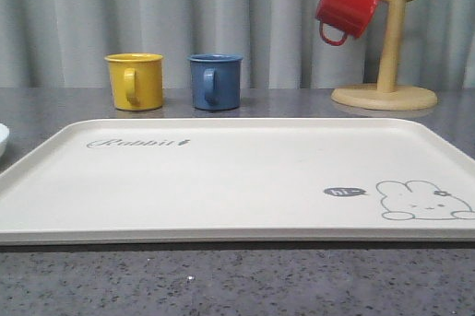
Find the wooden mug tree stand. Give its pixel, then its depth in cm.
(386, 94), 66.7 cm
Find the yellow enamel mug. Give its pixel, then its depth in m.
(137, 78), 0.590 m
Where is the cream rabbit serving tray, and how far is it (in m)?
(457, 193), 0.347 m
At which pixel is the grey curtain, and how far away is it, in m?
(457, 37), 0.811 m
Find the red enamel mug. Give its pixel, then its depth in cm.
(352, 10), 60.9 cm
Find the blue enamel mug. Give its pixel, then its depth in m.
(216, 77), 0.593 m
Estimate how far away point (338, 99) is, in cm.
66.3
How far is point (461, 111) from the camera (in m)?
0.79
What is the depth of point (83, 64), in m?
0.76
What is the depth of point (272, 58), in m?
0.76
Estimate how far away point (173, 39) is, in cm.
74.8
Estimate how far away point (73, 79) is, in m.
0.77
